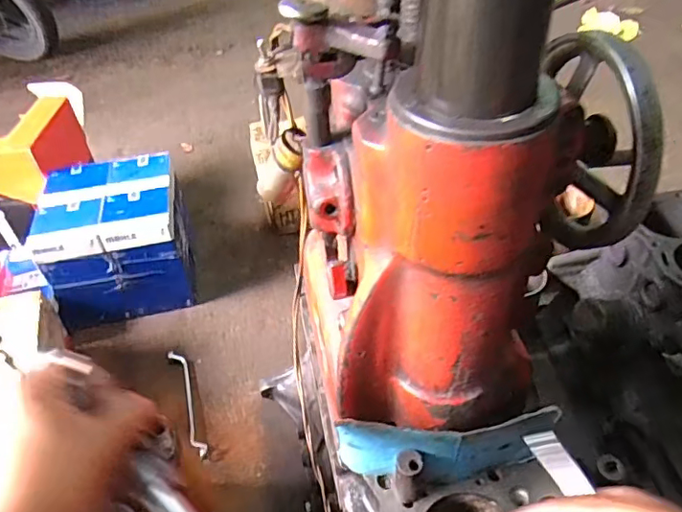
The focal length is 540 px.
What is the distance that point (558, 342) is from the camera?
3.188 ft

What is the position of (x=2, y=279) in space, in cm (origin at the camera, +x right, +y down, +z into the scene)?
(-60.7, 4.2, 97.4)

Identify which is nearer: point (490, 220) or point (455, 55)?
point (455, 55)

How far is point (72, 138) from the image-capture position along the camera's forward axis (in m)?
1.155

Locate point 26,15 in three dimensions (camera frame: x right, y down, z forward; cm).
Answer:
(-103.8, -79.1, 179.2)

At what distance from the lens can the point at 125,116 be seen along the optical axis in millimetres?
1645

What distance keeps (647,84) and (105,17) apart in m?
2.369

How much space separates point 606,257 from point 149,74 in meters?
1.603

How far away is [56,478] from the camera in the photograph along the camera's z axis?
0.258 metres

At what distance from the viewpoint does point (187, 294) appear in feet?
3.481

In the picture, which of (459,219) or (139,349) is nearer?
(459,219)

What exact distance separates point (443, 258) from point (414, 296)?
5.2 centimetres

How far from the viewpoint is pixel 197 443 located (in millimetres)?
850

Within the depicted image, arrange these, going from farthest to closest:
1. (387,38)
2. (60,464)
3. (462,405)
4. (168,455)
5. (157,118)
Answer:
(157,118) > (168,455) > (462,405) > (387,38) > (60,464)

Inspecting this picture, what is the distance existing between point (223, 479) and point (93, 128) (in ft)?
3.872

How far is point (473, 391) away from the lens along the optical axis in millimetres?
408

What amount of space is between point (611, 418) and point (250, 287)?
69.6 cm

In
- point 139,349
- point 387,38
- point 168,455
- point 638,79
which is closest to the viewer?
point 387,38

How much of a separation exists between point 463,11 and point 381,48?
0.064 meters

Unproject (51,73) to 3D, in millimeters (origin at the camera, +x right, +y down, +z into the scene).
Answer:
(-1011, -636, 1895)

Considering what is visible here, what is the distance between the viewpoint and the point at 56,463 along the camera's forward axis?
26.0cm

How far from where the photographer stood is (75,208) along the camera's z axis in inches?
38.56

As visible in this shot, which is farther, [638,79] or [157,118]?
[157,118]
